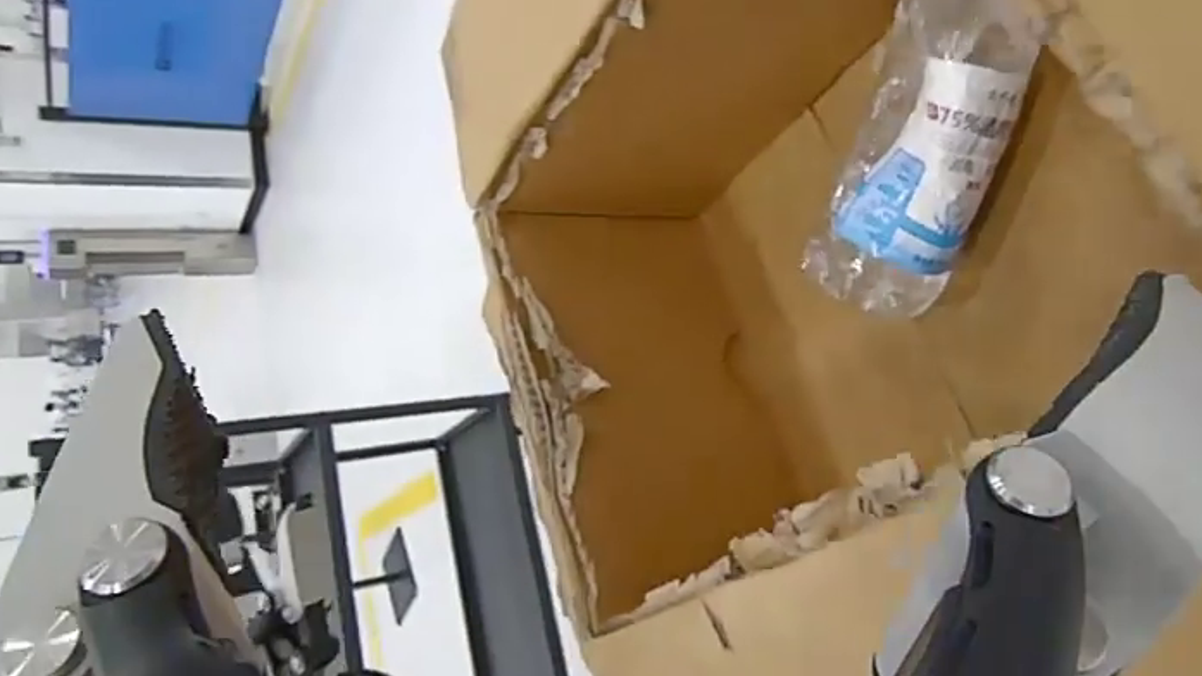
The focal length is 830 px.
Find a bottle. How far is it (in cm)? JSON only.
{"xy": [961, 47], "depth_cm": 31.9}
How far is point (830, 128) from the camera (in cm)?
44.3
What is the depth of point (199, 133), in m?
4.74
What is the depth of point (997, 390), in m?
0.36
